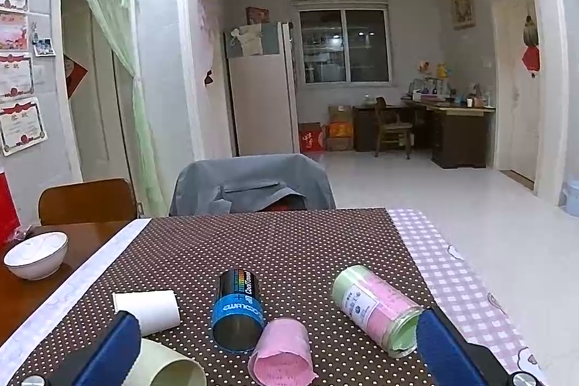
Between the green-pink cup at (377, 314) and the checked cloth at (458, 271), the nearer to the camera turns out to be the green-pink cup.
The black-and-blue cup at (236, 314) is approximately 6.7 centimetres in width.
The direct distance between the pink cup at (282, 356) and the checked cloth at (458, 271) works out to 35.3 centimetres.
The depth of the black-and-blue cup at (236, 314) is 39.0 centimetres.
